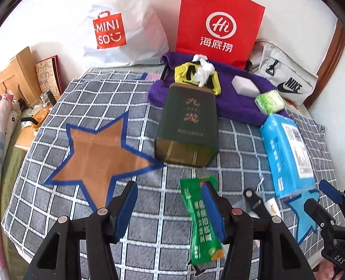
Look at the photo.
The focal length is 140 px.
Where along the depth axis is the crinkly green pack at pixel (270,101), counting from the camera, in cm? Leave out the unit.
29

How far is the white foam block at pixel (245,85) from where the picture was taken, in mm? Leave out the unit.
317

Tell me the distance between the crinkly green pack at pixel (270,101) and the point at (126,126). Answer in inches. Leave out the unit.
13

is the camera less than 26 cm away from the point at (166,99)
Yep

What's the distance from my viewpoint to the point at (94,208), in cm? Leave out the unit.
16

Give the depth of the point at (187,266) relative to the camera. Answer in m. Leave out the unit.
0.13

